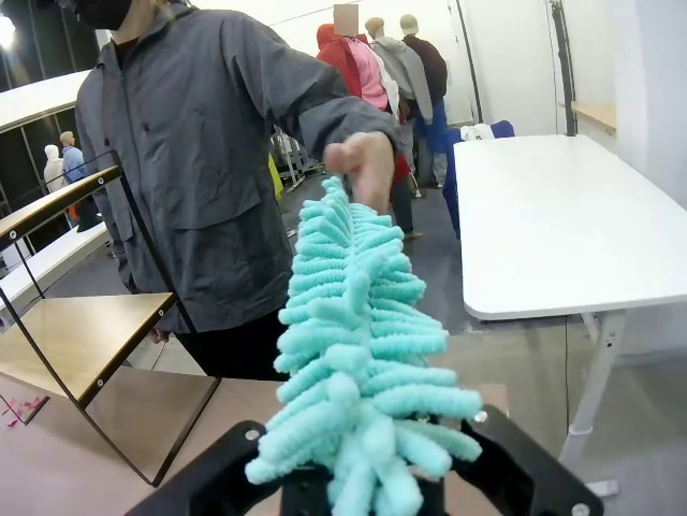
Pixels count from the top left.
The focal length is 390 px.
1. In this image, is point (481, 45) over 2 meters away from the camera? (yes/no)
Yes
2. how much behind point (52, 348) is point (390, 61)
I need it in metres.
2.52 meters
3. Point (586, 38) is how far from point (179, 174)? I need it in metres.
3.46 meters
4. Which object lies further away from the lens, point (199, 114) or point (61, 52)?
Point (61, 52)
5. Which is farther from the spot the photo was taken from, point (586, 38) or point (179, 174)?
Point (586, 38)
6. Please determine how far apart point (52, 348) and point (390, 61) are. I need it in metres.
3.23 meters
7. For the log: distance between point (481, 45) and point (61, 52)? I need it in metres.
6.42 meters
